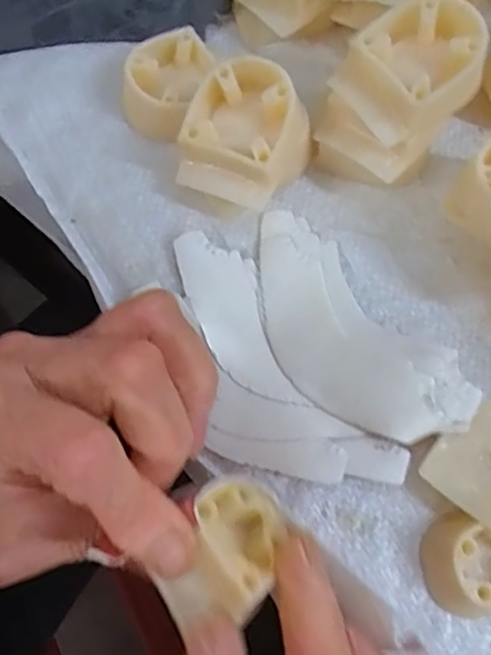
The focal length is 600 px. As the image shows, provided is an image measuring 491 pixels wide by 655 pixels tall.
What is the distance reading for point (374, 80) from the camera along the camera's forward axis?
0.258m

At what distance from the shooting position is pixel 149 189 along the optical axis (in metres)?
0.291

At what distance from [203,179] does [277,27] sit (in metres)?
0.103

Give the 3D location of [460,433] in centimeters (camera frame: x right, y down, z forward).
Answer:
(8.7, 4.3, 24.3)

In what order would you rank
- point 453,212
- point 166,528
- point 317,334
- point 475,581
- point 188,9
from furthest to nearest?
point 188,9 > point 453,212 > point 317,334 > point 475,581 > point 166,528

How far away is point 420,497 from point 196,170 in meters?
0.170

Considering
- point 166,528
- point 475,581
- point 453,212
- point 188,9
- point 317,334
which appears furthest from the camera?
point 188,9

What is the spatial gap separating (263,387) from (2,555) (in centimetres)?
12.1

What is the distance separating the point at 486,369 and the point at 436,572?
90 mm

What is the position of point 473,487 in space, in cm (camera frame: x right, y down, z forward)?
(9.0, 6.3, 23.7)

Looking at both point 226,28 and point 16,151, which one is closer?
point 16,151

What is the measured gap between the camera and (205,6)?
32.0 centimetres

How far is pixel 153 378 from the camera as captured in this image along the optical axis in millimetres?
156

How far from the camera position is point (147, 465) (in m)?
0.162

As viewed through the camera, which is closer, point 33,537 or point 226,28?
point 33,537

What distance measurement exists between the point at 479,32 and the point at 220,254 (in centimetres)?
14.4

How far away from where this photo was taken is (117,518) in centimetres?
14.7

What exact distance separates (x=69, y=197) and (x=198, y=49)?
0.339 ft

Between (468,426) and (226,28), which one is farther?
(226,28)

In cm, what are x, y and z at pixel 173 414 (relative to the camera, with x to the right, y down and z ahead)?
(-1.9, 2.3, 16.0)

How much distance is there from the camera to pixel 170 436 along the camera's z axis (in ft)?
0.529

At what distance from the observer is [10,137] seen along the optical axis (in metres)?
0.298

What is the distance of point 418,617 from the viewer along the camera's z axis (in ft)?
0.777
